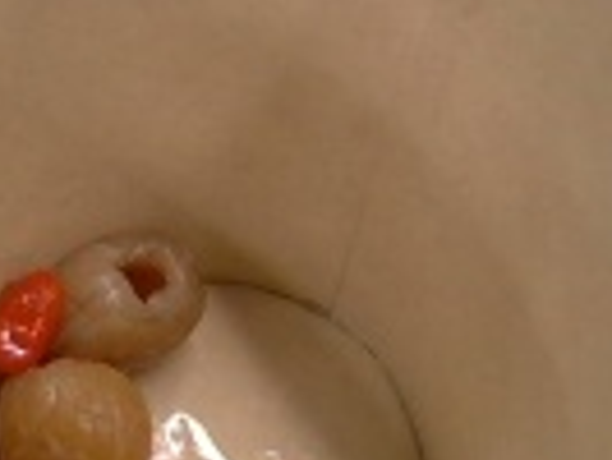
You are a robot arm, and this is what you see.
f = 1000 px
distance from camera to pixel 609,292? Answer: 0.093 meters
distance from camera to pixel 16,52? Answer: 0.108 meters
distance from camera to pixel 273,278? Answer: 0.169 meters
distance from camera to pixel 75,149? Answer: 0.136 meters
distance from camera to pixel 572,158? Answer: 0.096 meters
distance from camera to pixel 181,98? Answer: 0.137 meters
